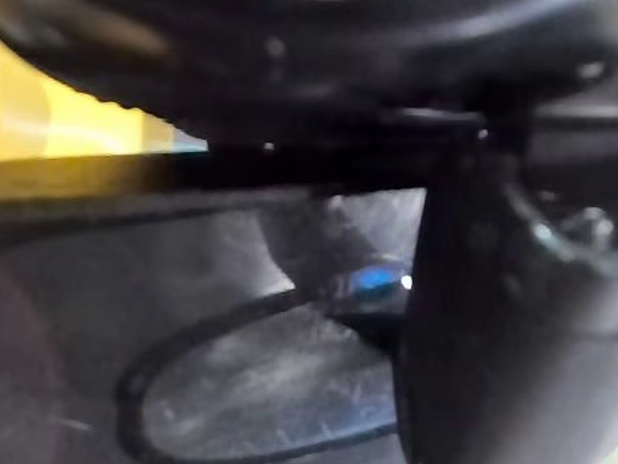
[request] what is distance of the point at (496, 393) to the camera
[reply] 5.9 centimeters
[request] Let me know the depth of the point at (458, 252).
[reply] 6.0 centimeters
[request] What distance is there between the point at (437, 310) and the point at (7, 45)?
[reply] 7.5 centimeters
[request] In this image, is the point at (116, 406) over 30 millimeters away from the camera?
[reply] yes
